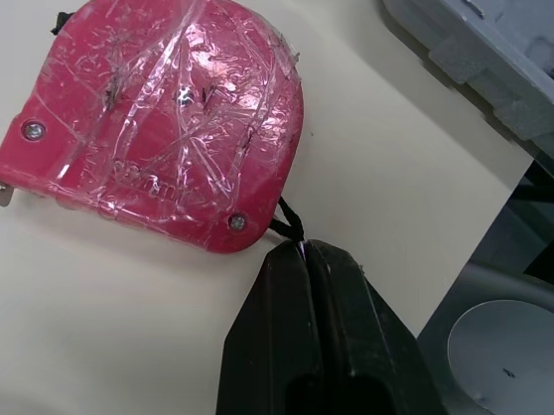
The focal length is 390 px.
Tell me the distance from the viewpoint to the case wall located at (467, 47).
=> 98 mm
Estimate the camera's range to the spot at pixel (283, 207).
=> 101 mm
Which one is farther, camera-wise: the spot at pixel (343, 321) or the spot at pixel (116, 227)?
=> The spot at pixel (116, 227)
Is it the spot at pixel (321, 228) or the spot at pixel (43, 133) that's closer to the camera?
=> The spot at pixel (43, 133)
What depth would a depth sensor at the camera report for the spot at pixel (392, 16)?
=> 114 mm
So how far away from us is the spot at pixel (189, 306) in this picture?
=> 94 mm
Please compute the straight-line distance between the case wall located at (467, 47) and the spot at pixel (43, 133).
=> 100 mm
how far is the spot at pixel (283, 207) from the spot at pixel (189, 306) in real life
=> 34 mm
